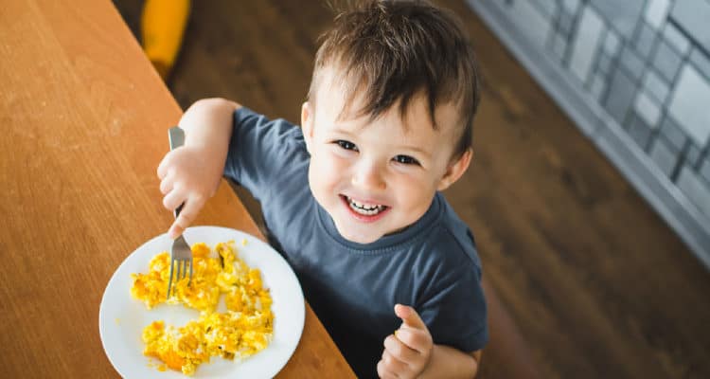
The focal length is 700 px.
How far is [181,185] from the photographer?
88cm

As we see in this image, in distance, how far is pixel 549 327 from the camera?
5.87 ft

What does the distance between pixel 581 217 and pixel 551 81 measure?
0.45 m

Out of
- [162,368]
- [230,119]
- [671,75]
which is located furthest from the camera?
[671,75]

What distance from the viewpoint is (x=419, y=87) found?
0.80m

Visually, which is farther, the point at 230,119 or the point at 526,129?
the point at 526,129

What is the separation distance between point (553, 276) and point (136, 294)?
131 cm

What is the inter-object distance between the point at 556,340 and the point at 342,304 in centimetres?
93

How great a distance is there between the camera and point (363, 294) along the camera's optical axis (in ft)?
3.32

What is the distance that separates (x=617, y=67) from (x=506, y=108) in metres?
0.35

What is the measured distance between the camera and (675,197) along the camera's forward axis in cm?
188

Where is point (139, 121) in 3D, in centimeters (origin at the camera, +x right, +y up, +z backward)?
(-29, 9, -93)

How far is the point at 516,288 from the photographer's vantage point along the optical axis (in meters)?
1.84

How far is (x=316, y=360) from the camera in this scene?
0.80 metres

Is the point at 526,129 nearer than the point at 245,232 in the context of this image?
No

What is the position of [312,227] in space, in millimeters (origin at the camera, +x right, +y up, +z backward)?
(-62, -56, -1032)

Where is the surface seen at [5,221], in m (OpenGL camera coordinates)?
(-0.43, -0.04, -0.86)

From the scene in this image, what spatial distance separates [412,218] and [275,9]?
1555 millimetres

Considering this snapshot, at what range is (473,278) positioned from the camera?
0.98 metres

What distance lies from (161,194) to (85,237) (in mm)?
105

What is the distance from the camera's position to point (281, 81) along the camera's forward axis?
213 cm

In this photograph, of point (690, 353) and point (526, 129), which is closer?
point (690, 353)

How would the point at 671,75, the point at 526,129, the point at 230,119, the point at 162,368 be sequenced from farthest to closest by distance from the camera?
the point at 526,129 → the point at 671,75 → the point at 230,119 → the point at 162,368
